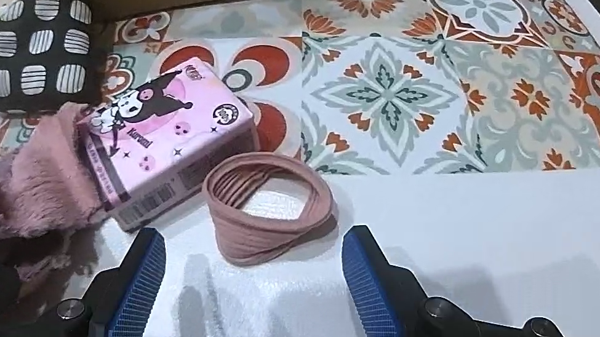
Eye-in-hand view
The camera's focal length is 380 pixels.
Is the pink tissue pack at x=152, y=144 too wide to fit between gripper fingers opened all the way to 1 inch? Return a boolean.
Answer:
true
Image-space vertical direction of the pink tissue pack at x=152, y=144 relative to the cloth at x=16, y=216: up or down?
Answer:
up
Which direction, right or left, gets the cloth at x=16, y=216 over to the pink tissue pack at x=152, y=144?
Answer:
right
